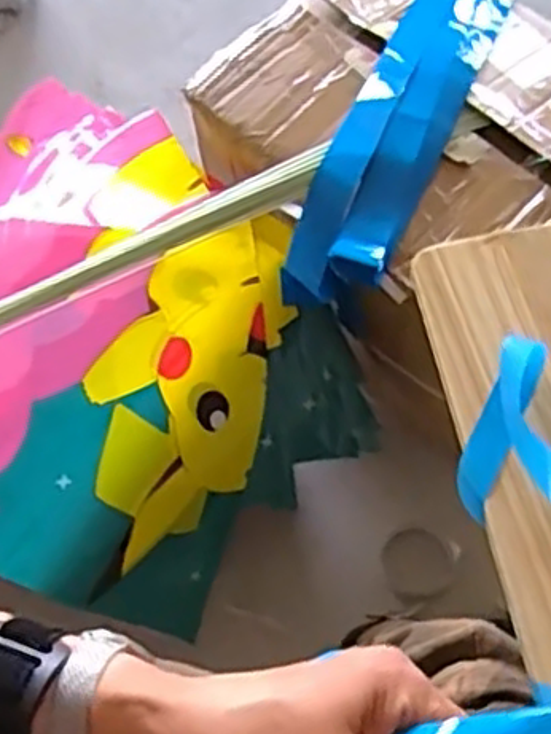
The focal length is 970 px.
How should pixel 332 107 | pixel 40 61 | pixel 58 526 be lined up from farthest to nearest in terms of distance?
pixel 40 61 > pixel 332 107 > pixel 58 526

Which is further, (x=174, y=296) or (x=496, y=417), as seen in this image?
(x=174, y=296)

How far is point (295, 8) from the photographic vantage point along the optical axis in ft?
3.414

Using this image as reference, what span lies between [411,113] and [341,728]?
2.336ft

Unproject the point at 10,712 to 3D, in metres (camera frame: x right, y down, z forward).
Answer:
(-0.092, 0.120, 0.347)

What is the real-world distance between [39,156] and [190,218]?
28.2 centimetres

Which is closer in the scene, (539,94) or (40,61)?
(539,94)

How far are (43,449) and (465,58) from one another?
0.573 meters

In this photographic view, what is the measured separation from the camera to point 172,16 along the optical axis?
155.1 centimetres

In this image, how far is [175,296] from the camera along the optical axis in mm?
956

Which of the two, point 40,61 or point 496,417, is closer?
point 496,417

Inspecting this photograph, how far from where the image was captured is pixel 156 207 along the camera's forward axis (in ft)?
3.448

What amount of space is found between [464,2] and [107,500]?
639 mm

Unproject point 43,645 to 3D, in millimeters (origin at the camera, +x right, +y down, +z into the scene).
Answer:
(-85, 103, 365)

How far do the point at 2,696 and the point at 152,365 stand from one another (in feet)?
1.926

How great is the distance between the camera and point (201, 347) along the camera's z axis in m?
0.936

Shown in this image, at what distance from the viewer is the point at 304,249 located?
92.6 centimetres

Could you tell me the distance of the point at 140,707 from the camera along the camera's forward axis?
1.133 feet

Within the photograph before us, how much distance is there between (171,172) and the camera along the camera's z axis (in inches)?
41.86

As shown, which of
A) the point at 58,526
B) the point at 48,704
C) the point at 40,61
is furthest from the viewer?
the point at 40,61

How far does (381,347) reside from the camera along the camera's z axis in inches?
41.77

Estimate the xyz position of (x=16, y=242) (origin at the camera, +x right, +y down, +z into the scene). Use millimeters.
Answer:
(-268, -129, 1020)

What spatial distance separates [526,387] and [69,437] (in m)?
0.457
